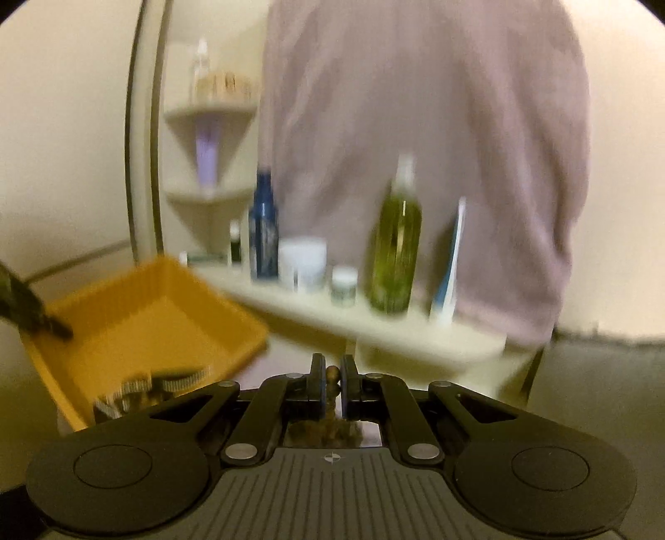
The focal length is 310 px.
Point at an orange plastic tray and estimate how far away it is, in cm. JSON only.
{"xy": [156, 317], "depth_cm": 41.6}
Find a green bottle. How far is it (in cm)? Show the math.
Pixel: (398, 231)
Edges: (377, 230), (419, 236)
Size in pixels = sqrt((419 - 377)**2 + (236 - 230)**2) = 42 px
Actual size ~ 4.9 cm
Distance from the camera = focal length * actual size / size in pixels = 310 * 4.9 / 42 = 36.2 cm
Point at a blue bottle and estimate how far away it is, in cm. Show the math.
Pixel: (264, 233)
Edges: (263, 171), (263, 279)
Size in pixels = 279 - 171 = 108 px
Actual size ~ 15.3 cm
Distance from the camera = focal length * actual size / size in pixels = 310 * 15.3 / 108 = 43.9 cm
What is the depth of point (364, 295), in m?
0.412
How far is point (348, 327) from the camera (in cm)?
35.4
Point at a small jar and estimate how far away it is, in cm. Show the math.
Pixel: (345, 276)
Edges: (331, 285), (357, 287)
Size in pixels = sqrt((357 - 331)**2 + (287 - 285)**2) = 26 px
Actual size ~ 3.2 cm
Distance from the camera = focal length * actual size / size in pixels = 310 * 3.2 / 26 = 38.2 cm
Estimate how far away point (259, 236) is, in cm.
41.9
